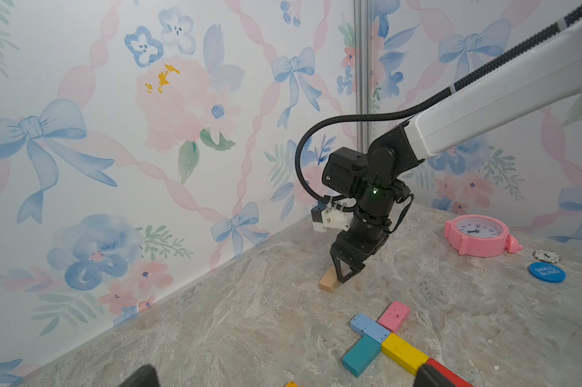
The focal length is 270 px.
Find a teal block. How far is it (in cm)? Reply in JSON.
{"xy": [366, 349], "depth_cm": 40.9}
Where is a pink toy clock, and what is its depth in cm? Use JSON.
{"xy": [477, 235], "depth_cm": 57.5}
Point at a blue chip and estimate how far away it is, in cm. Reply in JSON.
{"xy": [548, 273], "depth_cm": 48.4}
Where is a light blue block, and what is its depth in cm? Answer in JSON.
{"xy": [363, 324], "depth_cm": 44.7}
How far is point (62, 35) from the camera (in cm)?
42.3
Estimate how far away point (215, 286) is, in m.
0.61
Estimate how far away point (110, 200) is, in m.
0.52
